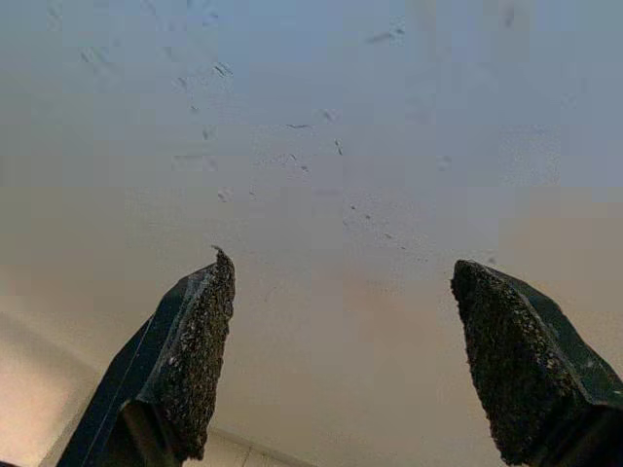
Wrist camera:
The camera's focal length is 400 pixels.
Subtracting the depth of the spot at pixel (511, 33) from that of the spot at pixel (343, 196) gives 63 mm.
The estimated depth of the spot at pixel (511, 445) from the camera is 81 mm.
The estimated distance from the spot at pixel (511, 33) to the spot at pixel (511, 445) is 101 mm.
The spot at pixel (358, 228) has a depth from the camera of 178 mm.
